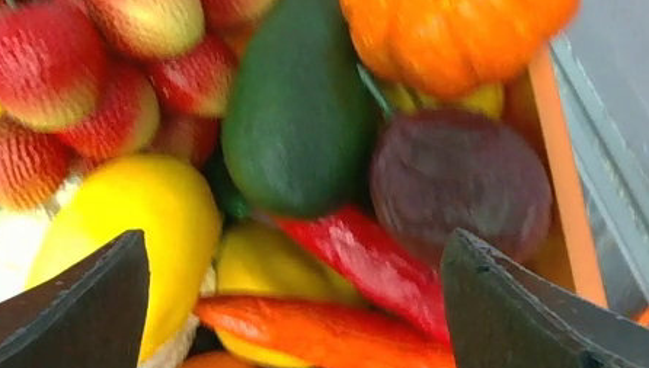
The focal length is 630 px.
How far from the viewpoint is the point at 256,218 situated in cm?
28.1

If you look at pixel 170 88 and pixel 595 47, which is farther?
pixel 595 47

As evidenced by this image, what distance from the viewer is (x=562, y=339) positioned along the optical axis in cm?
8.4

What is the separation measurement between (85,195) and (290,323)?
90 millimetres

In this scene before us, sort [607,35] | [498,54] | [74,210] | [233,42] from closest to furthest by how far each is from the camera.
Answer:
[498,54]
[74,210]
[233,42]
[607,35]

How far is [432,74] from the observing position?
0.658ft

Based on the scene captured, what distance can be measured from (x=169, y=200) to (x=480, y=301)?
5.39 inches

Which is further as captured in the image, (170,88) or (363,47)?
(170,88)

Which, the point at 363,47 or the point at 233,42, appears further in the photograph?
the point at 233,42

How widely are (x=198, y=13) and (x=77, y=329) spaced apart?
135 millimetres

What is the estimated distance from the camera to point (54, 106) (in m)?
0.189

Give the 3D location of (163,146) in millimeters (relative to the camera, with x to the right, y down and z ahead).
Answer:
(-66, -16, 254)

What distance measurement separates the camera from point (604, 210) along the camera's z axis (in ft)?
1.293

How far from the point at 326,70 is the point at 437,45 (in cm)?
4.1

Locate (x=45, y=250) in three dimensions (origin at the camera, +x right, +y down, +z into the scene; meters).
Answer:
(-0.094, 0.023, 0.209)

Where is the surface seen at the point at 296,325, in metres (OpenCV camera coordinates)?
(-0.011, 0.054, 0.243)

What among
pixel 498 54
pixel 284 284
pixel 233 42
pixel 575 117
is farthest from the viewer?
pixel 575 117

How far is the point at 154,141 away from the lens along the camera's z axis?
250 millimetres

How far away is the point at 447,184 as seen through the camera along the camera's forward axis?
0.199 metres

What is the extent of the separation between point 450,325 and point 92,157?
150 mm

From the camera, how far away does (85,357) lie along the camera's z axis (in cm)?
10.3

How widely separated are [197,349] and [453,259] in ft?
0.713

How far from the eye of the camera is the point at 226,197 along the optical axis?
0.267 metres
